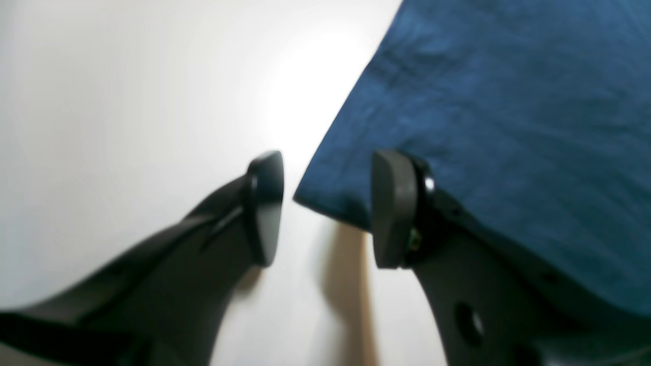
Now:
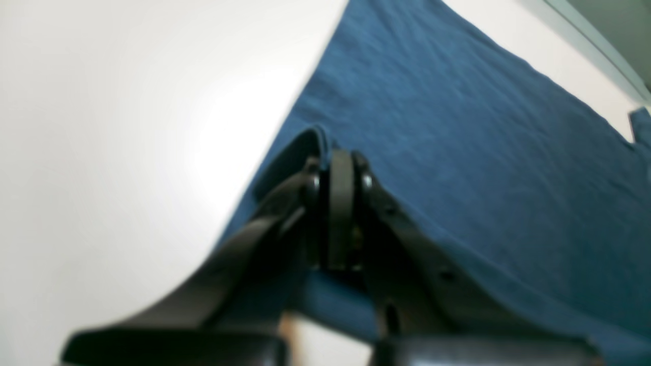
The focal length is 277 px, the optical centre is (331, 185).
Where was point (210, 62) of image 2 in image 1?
out of view
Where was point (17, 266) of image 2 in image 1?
[238, 39]
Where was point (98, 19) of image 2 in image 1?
out of view
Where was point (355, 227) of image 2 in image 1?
on the gripper
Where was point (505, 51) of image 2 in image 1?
out of view
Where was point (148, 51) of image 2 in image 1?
out of view
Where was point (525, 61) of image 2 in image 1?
out of view
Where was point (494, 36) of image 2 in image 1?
out of view
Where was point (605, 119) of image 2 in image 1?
out of view
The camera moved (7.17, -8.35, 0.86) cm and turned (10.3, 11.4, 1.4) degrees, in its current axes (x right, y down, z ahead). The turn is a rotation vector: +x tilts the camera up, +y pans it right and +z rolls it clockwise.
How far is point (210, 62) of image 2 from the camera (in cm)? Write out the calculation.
Match in image 1: out of view, so can't triangulate
Estimated depth ≈ 19.2 cm
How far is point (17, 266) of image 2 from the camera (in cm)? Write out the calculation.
Match in image 1: (238, 39)
Lens distortion: too large to triangulate
Estimated depth ≈ 12.4 cm
